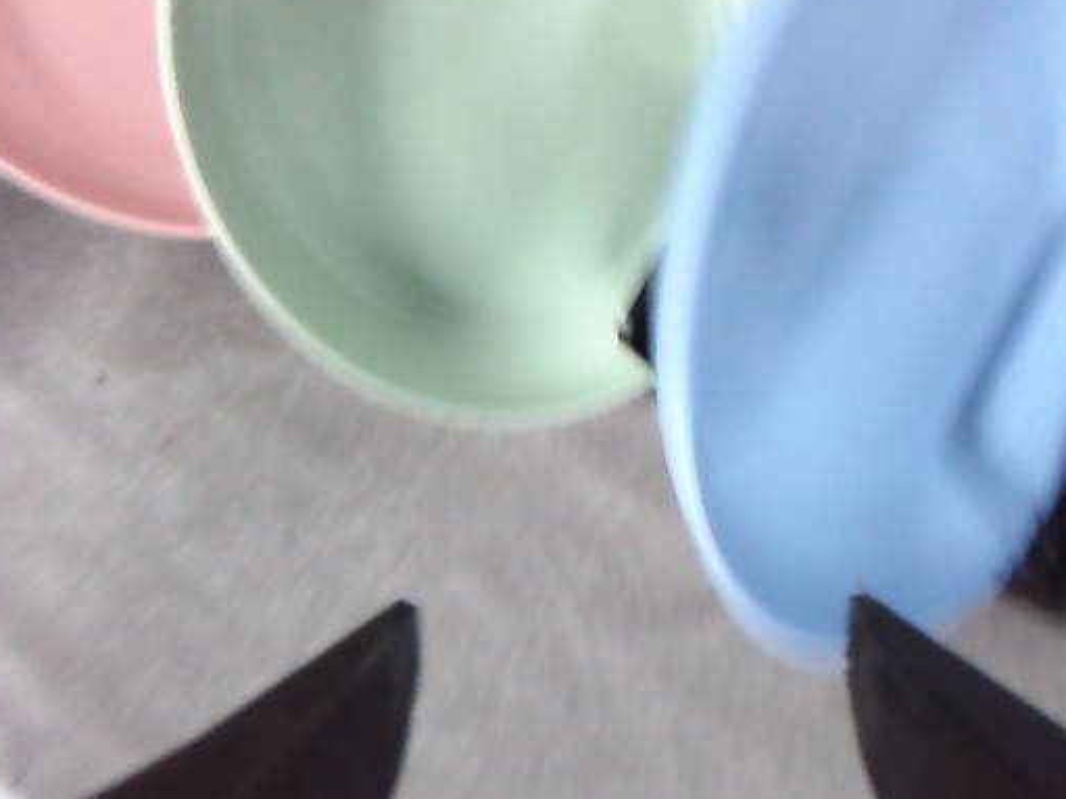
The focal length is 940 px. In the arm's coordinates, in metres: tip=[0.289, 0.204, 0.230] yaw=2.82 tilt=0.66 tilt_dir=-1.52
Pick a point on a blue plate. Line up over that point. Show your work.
Blue plate: pixel (925, 280)
Going straight down, the gripper lands at: (740, 633)
Error right in the picture ~ 0.047 m
Error up in the picture ~ 0.096 m
Picture right, in the arm's axes = (cos(yaw), sin(yaw)) = (cos(2.82), sin(2.82)) = (-0.949, 0.316)
Picture up, in the arm's axes = (-sin(yaw), cos(yaw)) = (-0.316, -0.949)
Move = error right * picture right + error up * picture up = 0.047 * (-0.949, 0.316) + 0.096 * (-0.316, -0.949) = (-0.075, -0.076) m
New position = tip + move = (0.289, 0.204) + (-0.075, -0.076) = (0.214, 0.128) m
Distance to move = sqrt((-0.075)**2 + (-0.076)**2) = 0.107 m
Lined up already (within 0.02 m)? 0.107 >= 0.02, so no
